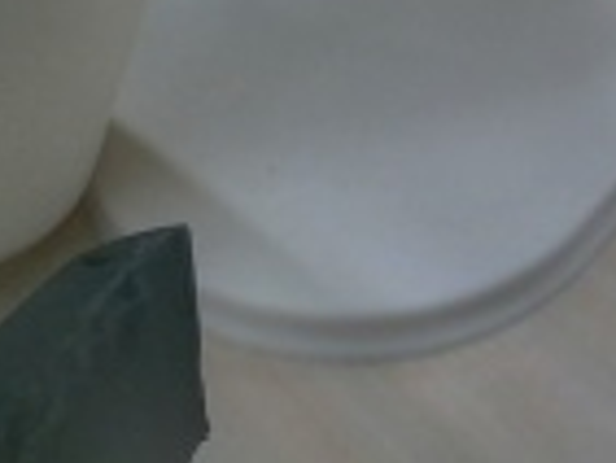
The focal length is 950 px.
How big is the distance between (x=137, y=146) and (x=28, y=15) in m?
0.05

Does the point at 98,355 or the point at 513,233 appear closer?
the point at 98,355

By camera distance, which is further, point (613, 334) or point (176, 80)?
point (176, 80)

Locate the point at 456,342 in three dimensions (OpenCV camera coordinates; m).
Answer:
(0.024, 0.018, 0.153)

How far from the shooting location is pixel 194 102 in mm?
183

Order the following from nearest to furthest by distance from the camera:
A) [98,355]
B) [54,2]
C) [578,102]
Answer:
[98,355] → [54,2] → [578,102]

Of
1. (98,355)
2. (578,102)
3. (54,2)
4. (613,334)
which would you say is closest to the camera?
(98,355)

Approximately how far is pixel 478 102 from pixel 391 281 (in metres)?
0.04

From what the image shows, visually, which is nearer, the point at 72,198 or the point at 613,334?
the point at 613,334

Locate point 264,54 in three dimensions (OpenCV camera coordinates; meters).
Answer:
(-0.008, -0.034, 0.189)

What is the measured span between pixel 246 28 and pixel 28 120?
0.06 m

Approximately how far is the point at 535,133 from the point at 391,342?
47mm

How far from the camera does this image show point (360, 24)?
0.19m

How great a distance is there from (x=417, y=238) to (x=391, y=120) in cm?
2.7

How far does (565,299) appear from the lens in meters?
0.15

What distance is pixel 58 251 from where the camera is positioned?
0.17 metres

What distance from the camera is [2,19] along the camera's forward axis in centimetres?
12.6

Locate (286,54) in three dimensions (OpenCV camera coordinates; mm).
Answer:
(-3, -34, 188)

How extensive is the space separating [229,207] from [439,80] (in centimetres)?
4.6

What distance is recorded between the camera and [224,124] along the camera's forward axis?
0.18 metres

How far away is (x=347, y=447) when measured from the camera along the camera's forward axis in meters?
0.14

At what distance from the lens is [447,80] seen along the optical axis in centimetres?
17.8

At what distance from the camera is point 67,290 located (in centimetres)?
8.8
